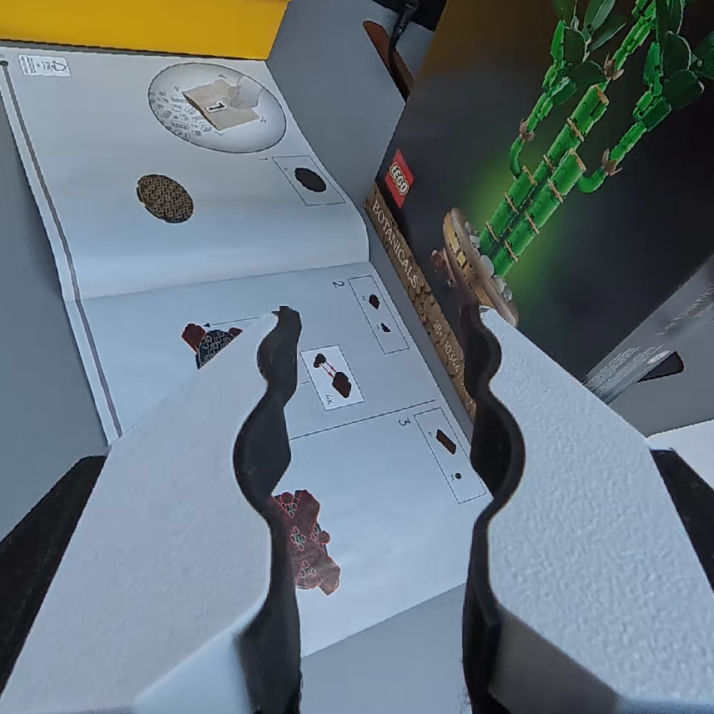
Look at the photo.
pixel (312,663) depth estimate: 0.280 m
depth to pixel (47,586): 0.076 m
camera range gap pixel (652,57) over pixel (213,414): 0.133 m
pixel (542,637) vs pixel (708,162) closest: Pixel (542,637)
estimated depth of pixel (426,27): 0.607 m
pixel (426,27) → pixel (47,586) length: 0.629 m
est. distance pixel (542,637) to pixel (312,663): 0.238 m
